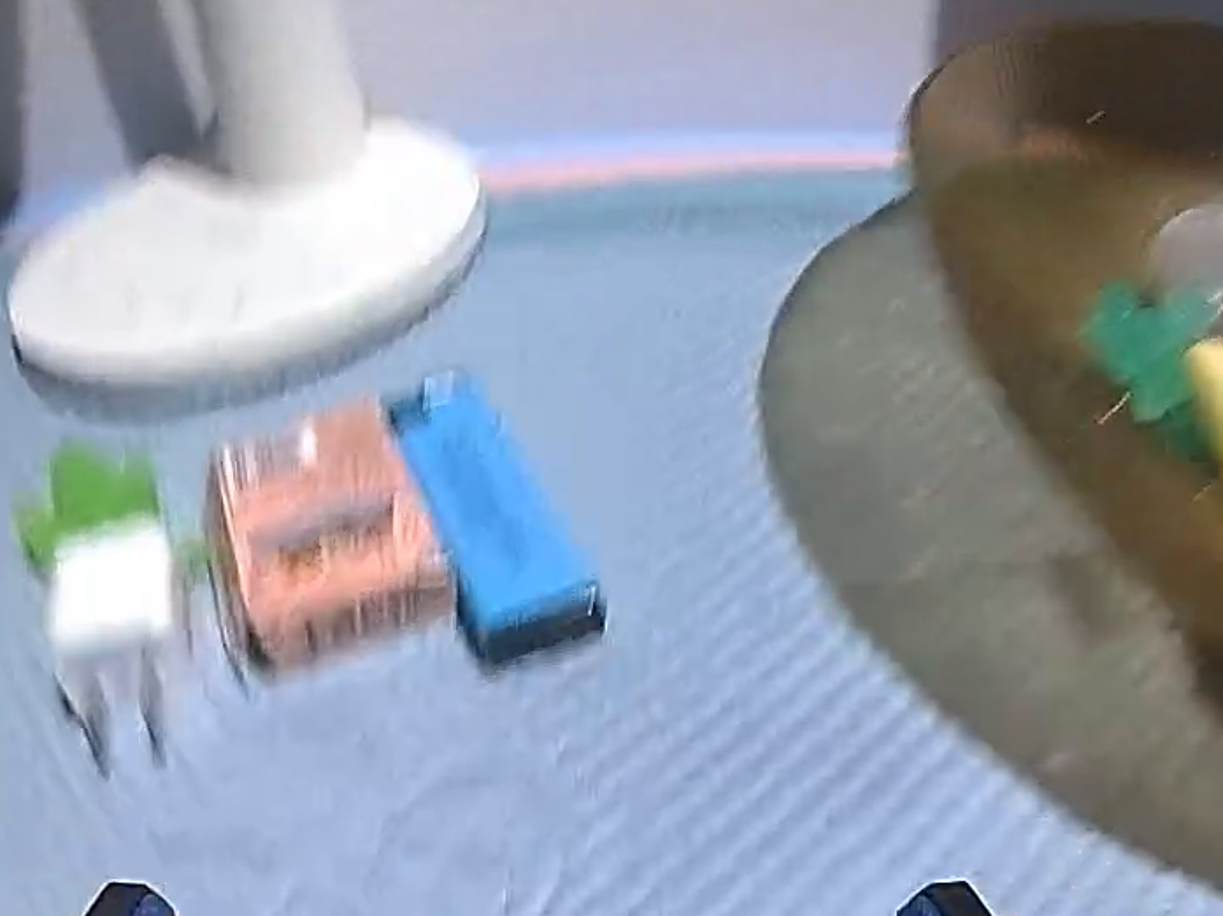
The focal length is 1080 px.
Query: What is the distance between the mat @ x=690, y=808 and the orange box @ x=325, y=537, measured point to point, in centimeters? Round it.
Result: 9
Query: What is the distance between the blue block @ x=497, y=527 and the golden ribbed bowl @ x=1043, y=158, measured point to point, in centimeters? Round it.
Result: 19
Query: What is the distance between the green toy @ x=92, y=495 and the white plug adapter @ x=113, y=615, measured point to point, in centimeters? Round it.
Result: 5
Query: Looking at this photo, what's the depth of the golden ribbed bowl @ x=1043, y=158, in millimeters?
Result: 266
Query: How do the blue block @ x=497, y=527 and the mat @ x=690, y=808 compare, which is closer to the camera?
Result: mat
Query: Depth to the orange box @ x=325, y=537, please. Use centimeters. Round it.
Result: 22
